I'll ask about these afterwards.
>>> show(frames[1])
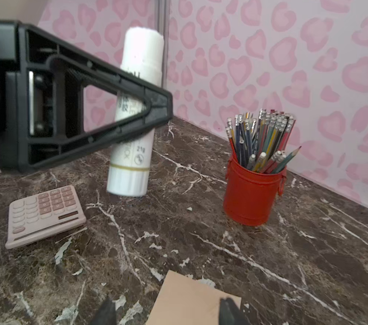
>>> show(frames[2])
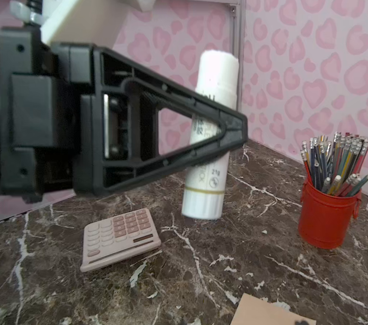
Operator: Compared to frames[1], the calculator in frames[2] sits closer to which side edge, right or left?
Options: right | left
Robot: right
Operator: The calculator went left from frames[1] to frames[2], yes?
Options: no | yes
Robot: no
